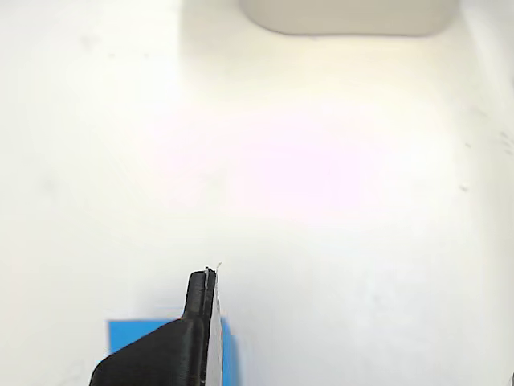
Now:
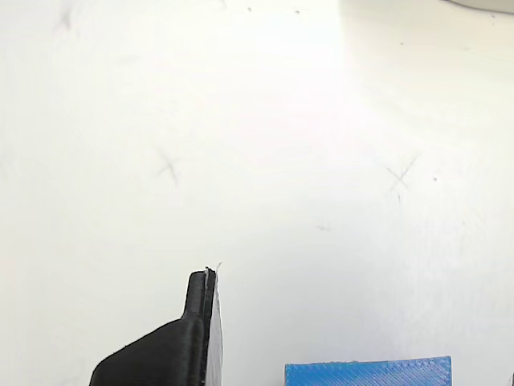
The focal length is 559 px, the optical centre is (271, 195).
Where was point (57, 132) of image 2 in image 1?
out of view
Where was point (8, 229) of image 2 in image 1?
out of view
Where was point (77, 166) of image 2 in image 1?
out of view
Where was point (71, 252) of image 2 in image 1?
out of view
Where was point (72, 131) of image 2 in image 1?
out of view
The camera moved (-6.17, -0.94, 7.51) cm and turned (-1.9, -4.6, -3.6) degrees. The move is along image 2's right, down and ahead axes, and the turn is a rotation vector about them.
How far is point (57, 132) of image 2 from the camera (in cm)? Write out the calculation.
Match in image 1: out of view, so can't triangulate
Estimated depth ≈ 24.8 cm
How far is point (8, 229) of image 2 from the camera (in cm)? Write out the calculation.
Match in image 1: out of view, so can't triangulate
Estimated depth ≈ 23.0 cm
